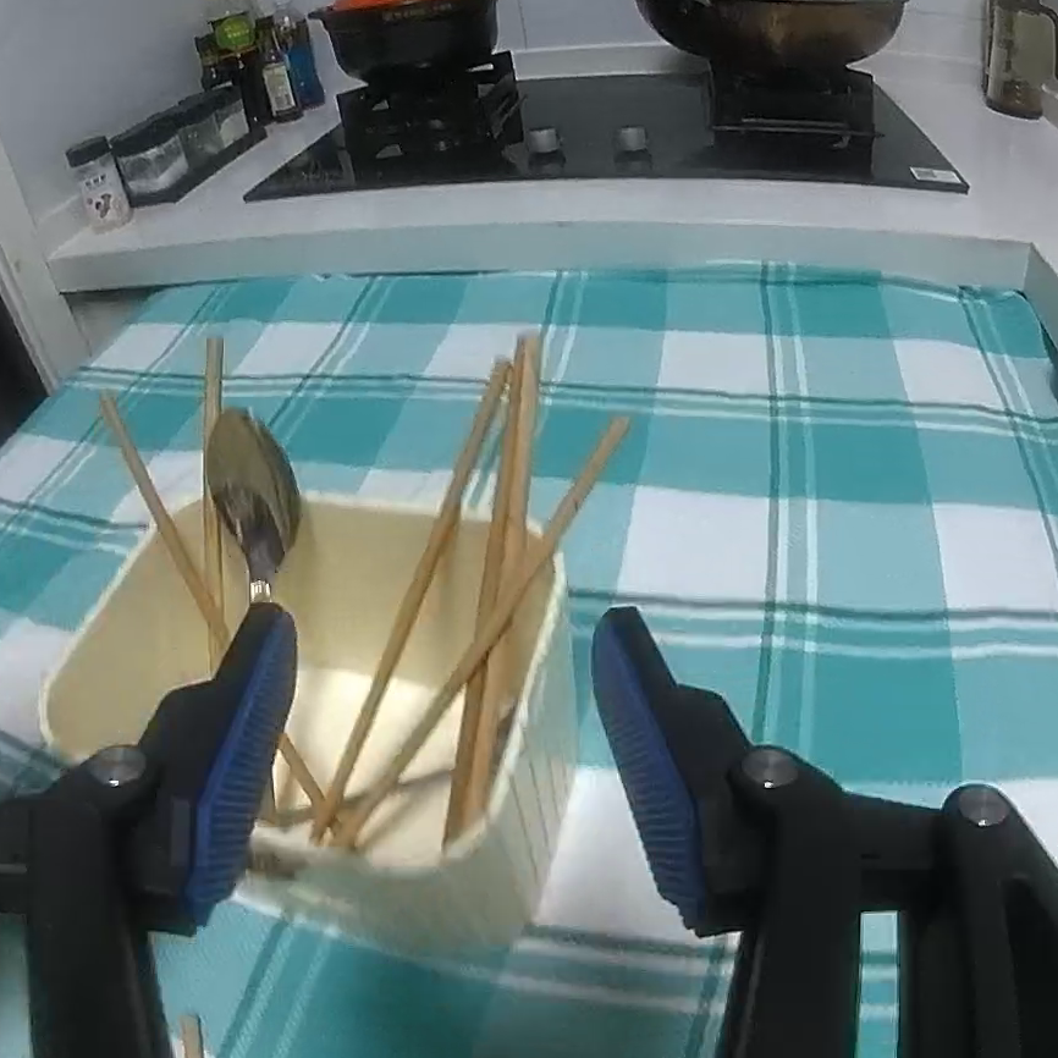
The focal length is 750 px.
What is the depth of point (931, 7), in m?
0.785
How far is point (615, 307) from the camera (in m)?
0.571
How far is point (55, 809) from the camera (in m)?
0.070
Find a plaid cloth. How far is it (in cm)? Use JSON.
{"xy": [861, 527], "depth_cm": 35.7}
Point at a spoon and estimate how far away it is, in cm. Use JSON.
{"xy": [257, 500], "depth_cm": 26.2}
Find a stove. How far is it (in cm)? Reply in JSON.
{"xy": [488, 125], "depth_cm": 81.4}
